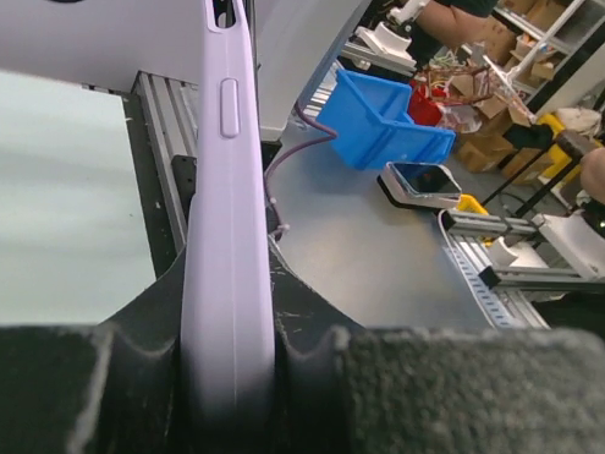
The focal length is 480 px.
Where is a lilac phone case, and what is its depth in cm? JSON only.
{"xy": [226, 308], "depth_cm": 6.7}
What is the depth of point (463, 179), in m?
3.288
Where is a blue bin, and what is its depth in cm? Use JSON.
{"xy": [364, 109], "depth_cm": 81.3}
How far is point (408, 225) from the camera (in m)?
0.795
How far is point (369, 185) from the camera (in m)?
0.843
